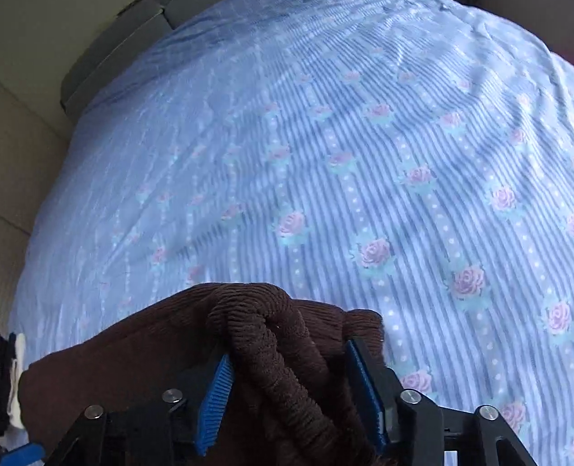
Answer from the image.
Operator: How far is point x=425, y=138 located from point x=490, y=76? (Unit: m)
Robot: Close to 0.141 m.
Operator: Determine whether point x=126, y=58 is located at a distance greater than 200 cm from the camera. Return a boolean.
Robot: false
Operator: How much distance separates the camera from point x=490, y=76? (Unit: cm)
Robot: Close to 19.9 cm.
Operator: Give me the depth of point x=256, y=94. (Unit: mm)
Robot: That's 341 mm.
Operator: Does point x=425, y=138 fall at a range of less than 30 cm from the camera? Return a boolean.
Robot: true
